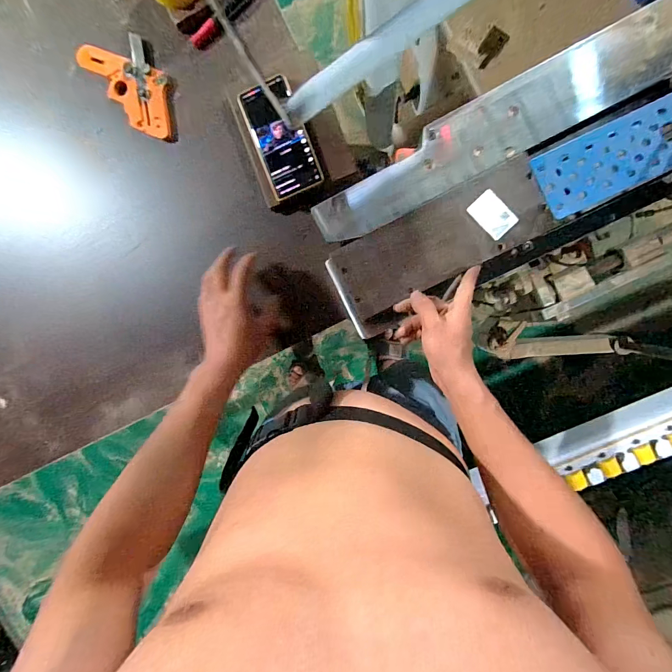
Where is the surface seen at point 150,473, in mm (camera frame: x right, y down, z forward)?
(-200, 149, 382)

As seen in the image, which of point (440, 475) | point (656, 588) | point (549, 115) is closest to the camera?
point (440, 475)

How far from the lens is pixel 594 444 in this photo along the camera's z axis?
1.760 feet

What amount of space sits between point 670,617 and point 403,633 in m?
2.34

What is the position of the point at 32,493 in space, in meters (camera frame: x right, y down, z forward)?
(-1.480, 0.766, 1.719)

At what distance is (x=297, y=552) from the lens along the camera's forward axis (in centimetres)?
26.4

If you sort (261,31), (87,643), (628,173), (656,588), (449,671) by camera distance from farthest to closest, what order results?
1. (656,588)
2. (261,31)
3. (628,173)
4. (87,643)
5. (449,671)

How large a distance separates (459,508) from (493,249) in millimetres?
344

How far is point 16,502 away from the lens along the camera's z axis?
1.75m

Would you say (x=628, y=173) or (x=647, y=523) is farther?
(x=647, y=523)

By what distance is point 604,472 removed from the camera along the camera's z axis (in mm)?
512

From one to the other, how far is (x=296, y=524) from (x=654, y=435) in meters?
0.54

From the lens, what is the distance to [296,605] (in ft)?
0.72

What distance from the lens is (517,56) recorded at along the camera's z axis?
0.79m

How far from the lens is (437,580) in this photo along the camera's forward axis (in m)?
0.23

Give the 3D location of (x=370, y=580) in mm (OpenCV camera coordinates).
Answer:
(23, 164, 238)

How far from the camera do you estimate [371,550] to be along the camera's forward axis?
10.33 inches

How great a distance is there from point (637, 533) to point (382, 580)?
2.15m

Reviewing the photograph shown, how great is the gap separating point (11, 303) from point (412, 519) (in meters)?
1.25

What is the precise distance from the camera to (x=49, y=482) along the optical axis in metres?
1.71

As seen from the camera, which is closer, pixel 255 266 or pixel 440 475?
pixel 440 475

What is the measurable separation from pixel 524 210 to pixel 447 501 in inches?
15.34

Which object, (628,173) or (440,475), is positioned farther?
(628,173)
